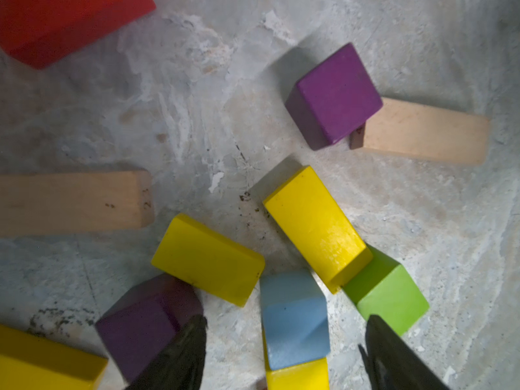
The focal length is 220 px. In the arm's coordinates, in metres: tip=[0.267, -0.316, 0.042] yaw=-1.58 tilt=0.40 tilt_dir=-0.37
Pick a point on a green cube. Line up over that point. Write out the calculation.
Green cube: pixel (387, 296)
Where the gripper would land: (284, 316)
Offset right in the picture ≈ 0.050 m
Offset up in the picture ≈ 0.005 m
Picture right, in the arm's axes = (cos(yaw), sin(yaw)) = (cos(-1.58), sin(-1.58)) = (-0.009, -1.000)
Picture up, in the arm's axes = (-sin(yaw), cos(yaw)) = (1.000, -0.009)
Move = offset right * picture right + offset up * picture up = 0.050 * (-0.009, -1.000) + 0.005 * (1.000, -0.009) = (0.005, -0.050) m
New position = tip + move = (0.267, -0.316) + (0.005, -0.050) = (0.272, -0.366) m
Distance to move = sqrt(0.005^2 + (-0.050)^2) = 0.050 m
Already lined up (within 0.02 m)? 0.050 >= 0.02, so no
